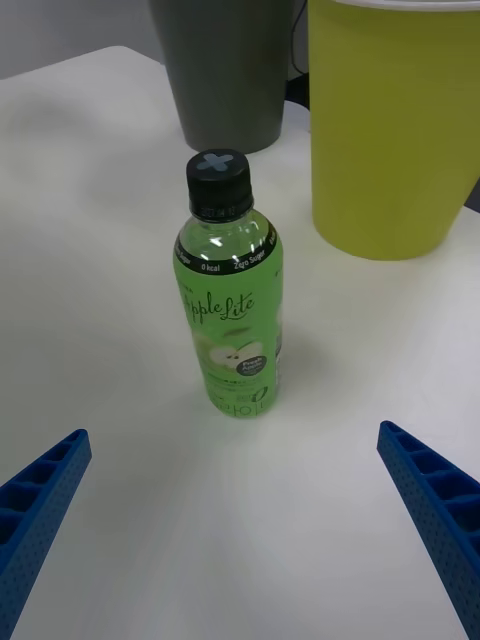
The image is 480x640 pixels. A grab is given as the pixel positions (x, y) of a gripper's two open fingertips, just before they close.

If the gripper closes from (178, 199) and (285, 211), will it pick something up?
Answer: Yes

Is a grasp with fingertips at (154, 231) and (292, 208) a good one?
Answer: Yes

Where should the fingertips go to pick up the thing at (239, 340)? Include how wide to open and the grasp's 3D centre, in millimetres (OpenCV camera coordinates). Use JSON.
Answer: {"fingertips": [[153, 217], [287, 240]], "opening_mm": 73, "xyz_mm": [-9, -48, 197]}

